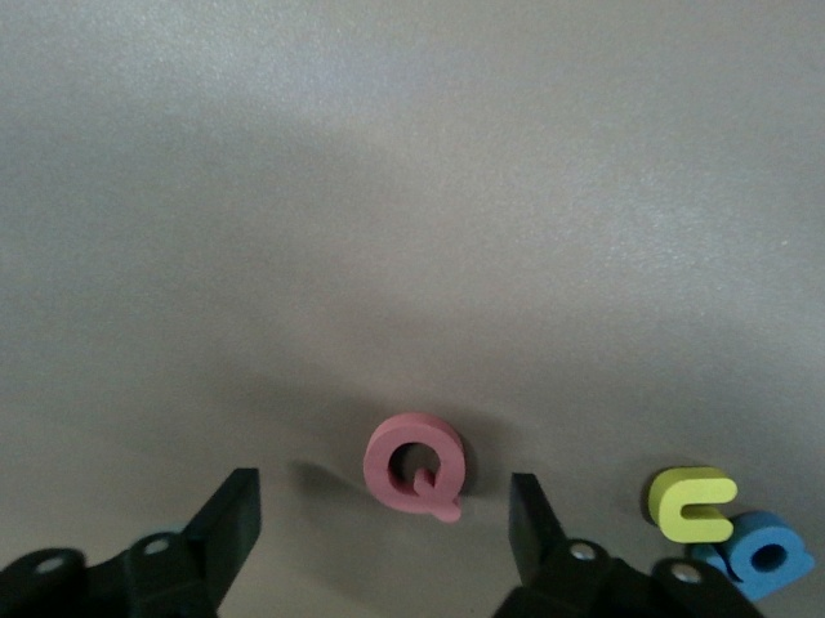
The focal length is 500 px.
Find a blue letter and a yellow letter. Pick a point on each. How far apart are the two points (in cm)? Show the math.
Blue letter: at (765, 554), depth ≈ 16.5 cm
Yellow letter: at (691, 501), depth ≈ 15.7 cm
Difference in the image plane ≈ 3.6 cm
Depth difference = 16.5 - 15.7 = 0.8 cm
Distance = √(difference in the image plane² + depth difference²) = √(3.6² + 0.8²) = 3.7 cm
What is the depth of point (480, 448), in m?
0.163
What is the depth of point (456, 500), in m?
0.163
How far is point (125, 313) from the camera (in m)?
0.156
